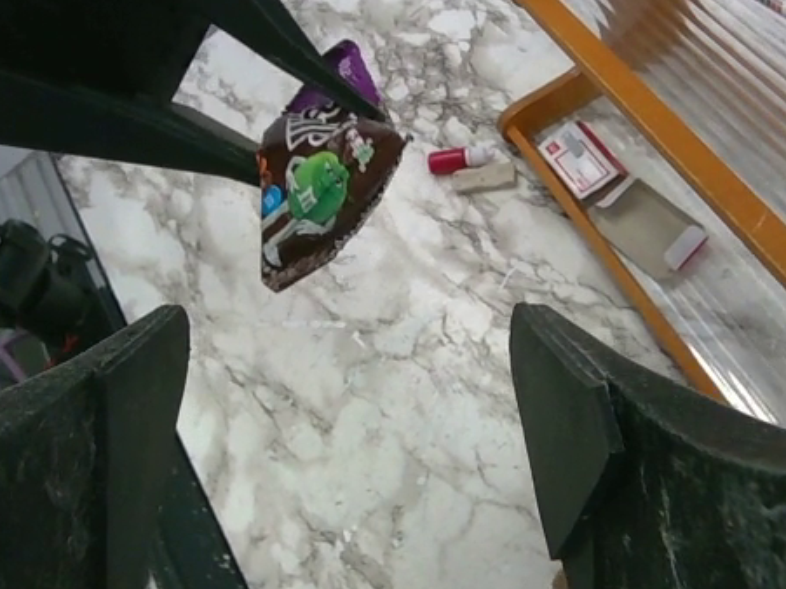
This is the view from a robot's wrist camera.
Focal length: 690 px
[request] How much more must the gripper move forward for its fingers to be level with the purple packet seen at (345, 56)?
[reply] 141 mm
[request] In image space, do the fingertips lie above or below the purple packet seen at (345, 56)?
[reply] below
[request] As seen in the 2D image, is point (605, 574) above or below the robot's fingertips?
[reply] below
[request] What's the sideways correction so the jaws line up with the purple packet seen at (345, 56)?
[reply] 5 mm left
